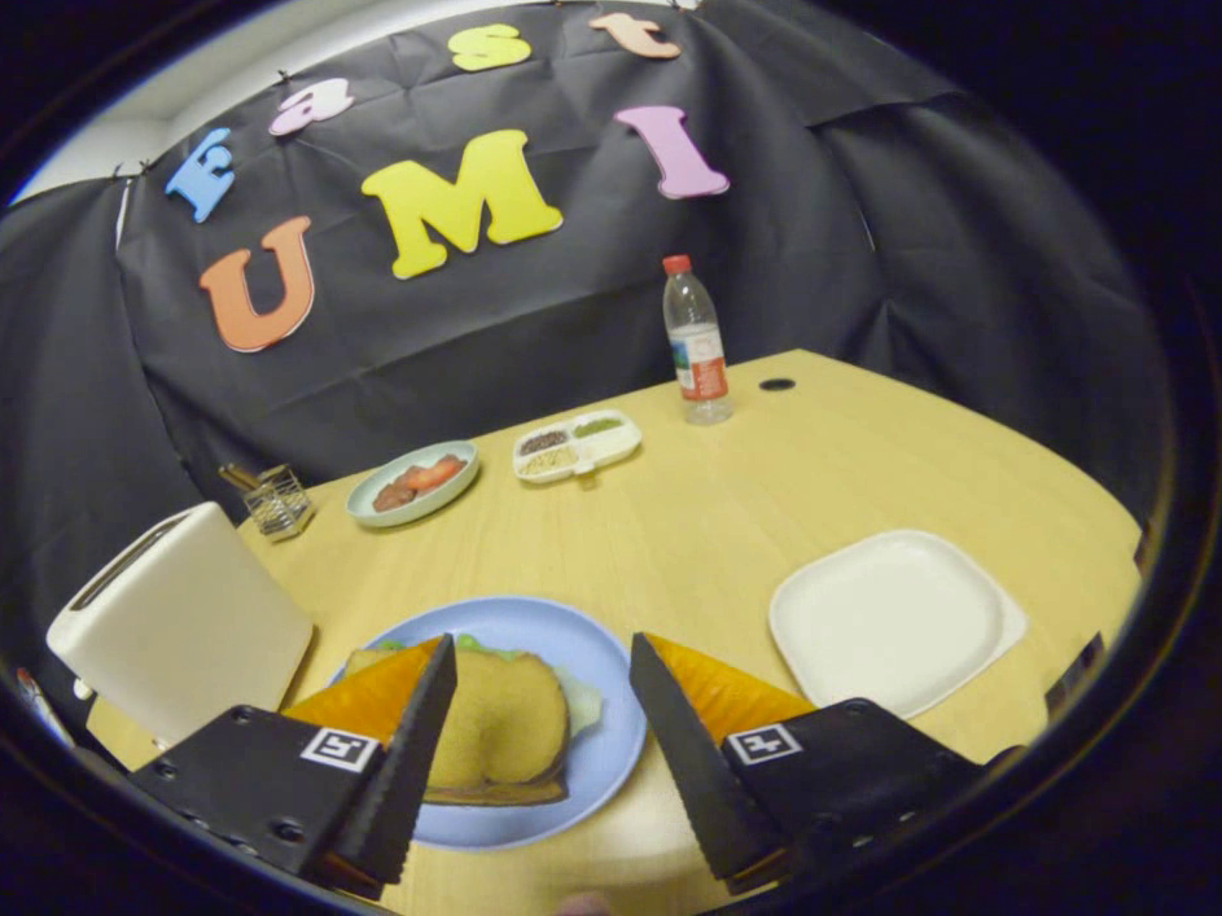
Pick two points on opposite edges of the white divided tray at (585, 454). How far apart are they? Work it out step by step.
Real span ≈ 17.4 cm
Edges: (513, 464), (637, 428)
Span in pixels = √((637 - 513)² + (464 - 428)²) = 129 px
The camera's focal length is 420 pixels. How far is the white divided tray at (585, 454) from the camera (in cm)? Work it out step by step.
Distance from the camera = focal length × real span / span in pixels = 420 × 17.4 / 129 = 56.7 cm
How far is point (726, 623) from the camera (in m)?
0.224
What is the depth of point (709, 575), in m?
0.272
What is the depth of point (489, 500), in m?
0.508
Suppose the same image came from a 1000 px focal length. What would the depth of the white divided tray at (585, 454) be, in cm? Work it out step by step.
Distance from the camera = focal length × real span / span in pixels = 1000 × 17.4 / 129 = 134.9 cm
